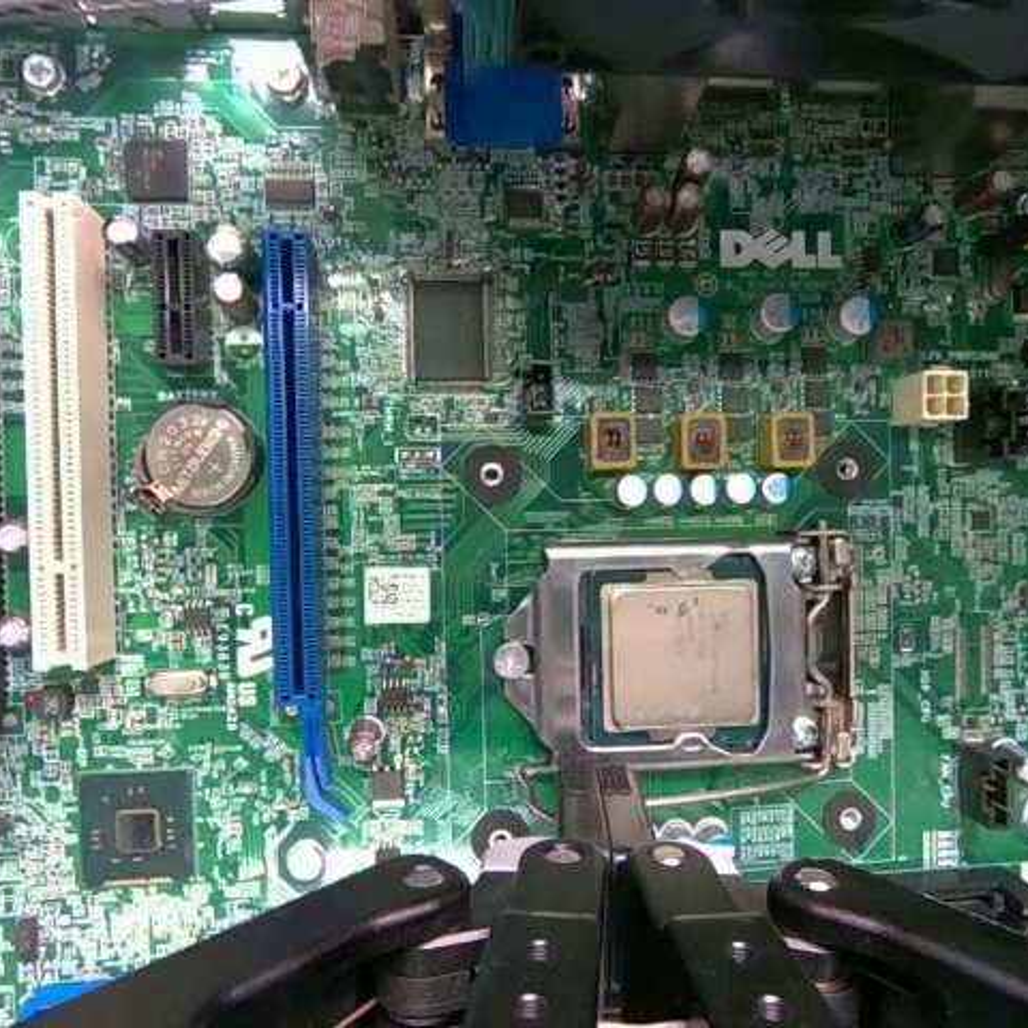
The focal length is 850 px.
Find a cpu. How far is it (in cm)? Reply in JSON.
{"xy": [684, 658], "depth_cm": 17.2}
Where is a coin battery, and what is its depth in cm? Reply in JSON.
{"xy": [200, 455], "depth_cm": 16.1}
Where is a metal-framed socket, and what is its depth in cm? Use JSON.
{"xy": [557, 645], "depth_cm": 17.1}
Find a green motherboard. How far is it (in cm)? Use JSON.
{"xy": [521, 281], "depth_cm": 17.3}
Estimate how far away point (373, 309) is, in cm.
17.0
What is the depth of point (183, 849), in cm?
16.8
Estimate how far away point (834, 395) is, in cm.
18.0
